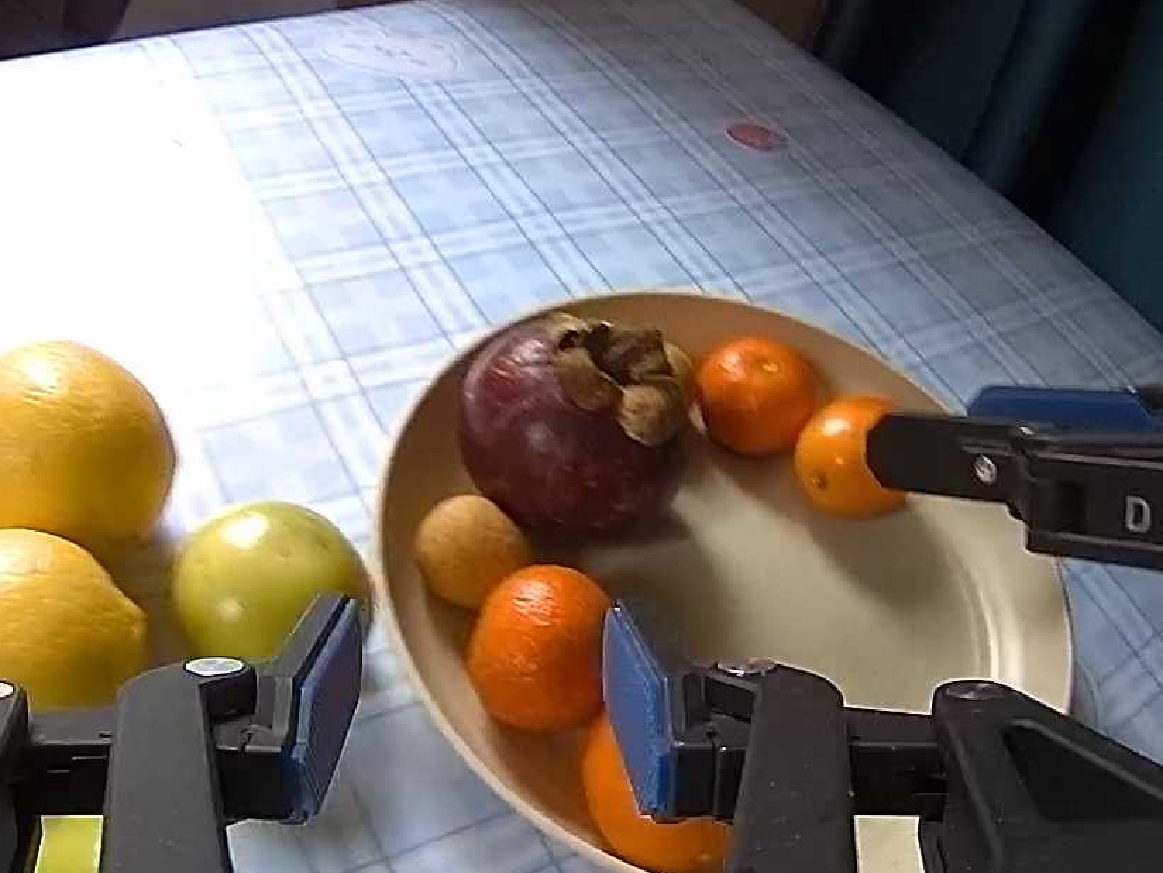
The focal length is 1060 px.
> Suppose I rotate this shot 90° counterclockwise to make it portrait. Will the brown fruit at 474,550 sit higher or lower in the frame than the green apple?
Higher
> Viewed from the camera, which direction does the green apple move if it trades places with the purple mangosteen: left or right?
Right
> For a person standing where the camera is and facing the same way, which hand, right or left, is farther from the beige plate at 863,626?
Left
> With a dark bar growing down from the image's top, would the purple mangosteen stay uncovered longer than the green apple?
No
